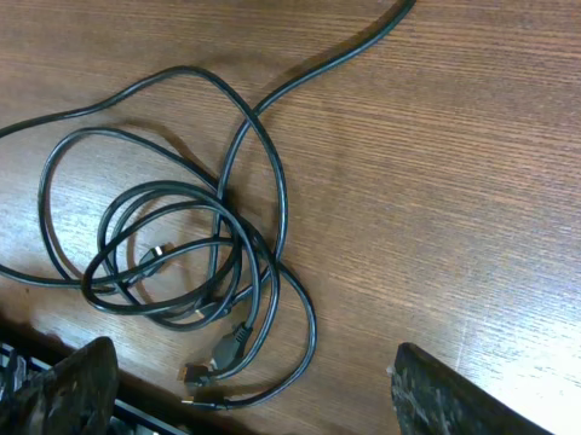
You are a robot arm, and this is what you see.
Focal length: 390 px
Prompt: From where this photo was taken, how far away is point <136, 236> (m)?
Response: About 0.310 meters

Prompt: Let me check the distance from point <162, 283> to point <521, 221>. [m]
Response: About 0.249 meters

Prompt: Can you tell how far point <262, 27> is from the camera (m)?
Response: About 0.255 meters

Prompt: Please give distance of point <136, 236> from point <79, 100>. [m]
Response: About 0.121 meters

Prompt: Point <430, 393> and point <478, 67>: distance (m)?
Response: About 0.201 meters

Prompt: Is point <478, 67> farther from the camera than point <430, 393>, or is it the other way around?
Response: Point <478, 67>

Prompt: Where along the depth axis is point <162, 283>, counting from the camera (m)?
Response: About 0.308 meters

